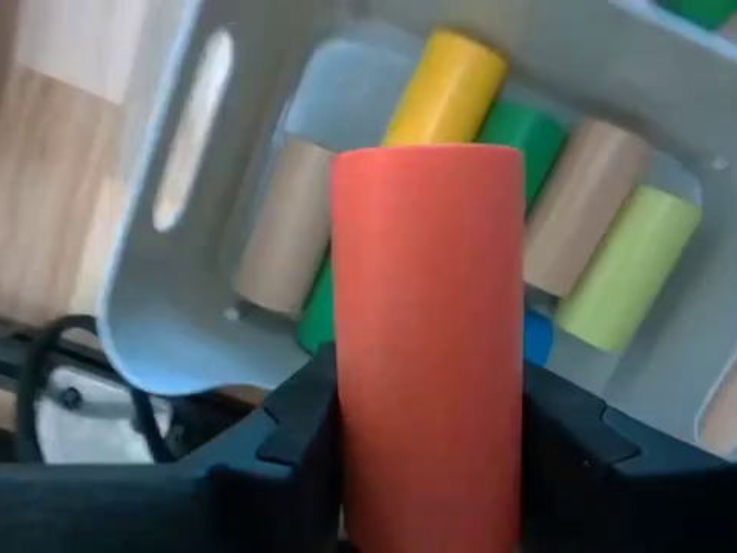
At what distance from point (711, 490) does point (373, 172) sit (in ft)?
0.17

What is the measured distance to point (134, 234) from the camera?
0.411ft

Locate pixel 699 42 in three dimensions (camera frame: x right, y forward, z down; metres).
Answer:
(0.080, 0.120, -0.057)

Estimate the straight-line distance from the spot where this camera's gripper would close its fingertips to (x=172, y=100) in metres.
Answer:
0.08

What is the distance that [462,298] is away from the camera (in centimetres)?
6.7

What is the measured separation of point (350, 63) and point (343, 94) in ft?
0.04

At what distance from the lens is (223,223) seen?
0.19 metres

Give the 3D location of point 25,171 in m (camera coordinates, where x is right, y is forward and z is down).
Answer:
(-0.140, 0.200, -0.043)

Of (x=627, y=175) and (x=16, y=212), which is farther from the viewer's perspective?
(x=16, y=212)

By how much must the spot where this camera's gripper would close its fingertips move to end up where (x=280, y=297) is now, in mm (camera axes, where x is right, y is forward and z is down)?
(-42, 70, -13)

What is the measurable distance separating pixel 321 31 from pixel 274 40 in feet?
0.10

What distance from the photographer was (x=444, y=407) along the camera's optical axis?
6.8 cm

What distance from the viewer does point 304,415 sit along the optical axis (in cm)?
7.1

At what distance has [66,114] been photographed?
195mm

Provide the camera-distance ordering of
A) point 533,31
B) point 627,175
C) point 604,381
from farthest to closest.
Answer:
point 604,381 → point 627,175 → point 533,31

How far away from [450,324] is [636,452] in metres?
0.03

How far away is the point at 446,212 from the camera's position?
0.07 meters

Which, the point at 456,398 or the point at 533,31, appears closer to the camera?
the point at 456,398

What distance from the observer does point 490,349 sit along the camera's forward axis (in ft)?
0.23

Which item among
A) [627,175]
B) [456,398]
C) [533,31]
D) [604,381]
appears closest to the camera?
[456,398]

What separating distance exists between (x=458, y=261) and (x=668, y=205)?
14.1 cm

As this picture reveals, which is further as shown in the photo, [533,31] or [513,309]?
[533,31]

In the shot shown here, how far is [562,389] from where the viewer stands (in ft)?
0.26

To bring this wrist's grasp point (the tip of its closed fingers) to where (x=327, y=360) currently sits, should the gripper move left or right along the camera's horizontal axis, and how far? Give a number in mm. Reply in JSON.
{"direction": "left", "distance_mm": 17}

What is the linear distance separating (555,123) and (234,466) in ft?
0.51

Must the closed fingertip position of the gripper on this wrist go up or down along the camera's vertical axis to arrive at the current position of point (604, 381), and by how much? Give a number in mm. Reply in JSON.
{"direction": "down", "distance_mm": 28}

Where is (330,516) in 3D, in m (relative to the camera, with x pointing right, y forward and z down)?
(-0.006, 0.079, 0.038)
